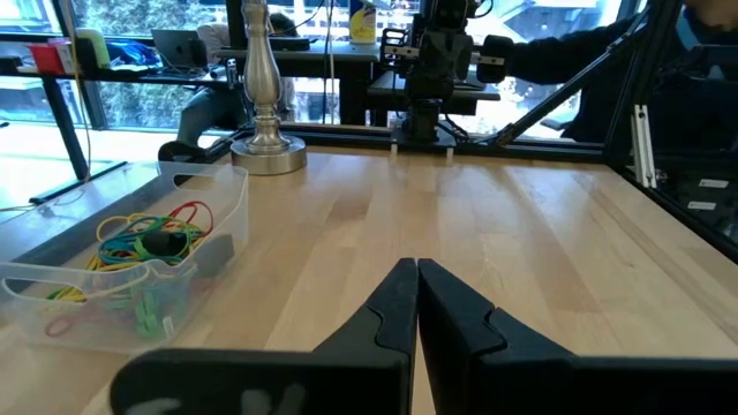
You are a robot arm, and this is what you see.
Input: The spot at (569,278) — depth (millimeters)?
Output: About 374 millimeters
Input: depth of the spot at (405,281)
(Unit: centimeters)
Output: About 8.8 centimeters
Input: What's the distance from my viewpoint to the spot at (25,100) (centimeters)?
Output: About 303.1 centimeters
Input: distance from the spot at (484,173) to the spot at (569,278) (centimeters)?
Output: About 28.6 centimeters
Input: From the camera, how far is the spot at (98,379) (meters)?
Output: About 0.250 meters
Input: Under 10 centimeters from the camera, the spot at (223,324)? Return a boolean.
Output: False
